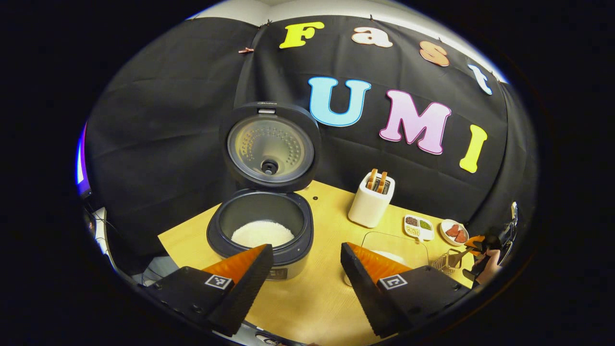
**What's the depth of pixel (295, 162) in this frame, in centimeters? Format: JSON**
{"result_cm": 36.5}

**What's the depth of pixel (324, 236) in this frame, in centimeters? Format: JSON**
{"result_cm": 46.8}

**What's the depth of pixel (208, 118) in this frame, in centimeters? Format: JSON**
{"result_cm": 72.8}

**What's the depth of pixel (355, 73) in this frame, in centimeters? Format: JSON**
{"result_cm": 58.8}

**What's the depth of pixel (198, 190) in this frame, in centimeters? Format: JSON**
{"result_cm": 79.6}

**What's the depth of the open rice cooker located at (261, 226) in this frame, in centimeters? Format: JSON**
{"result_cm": 41.1}

